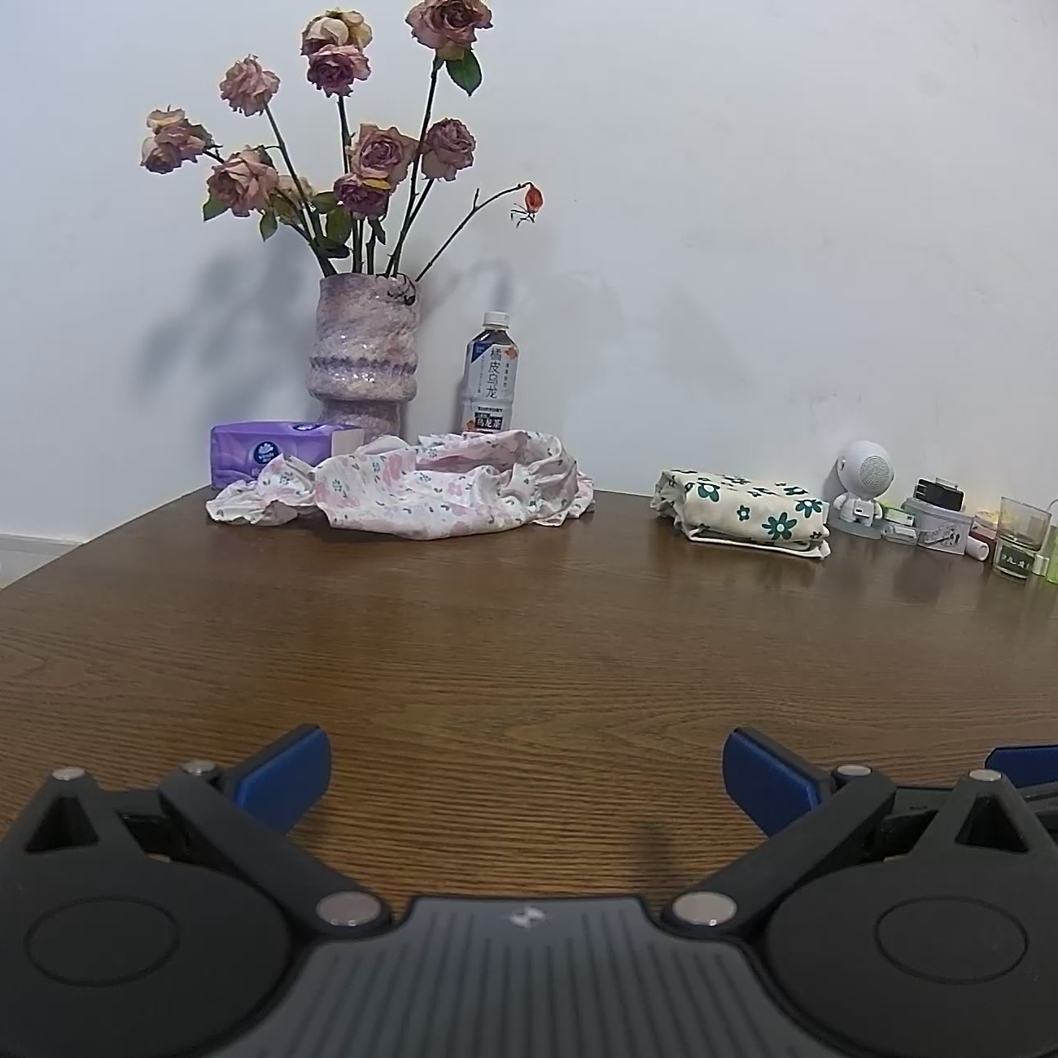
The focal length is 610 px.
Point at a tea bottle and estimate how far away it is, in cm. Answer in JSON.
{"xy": [490, 383], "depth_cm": 68.5}
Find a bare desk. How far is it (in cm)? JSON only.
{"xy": [530, 634], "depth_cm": 32.4}
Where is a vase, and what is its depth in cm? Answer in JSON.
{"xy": [365, 361], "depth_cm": 62.5}
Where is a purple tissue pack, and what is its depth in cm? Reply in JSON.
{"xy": [268, 452], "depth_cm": 53.2}
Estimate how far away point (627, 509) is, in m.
0.675
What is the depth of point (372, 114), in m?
0.621
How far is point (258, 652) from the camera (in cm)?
26.6
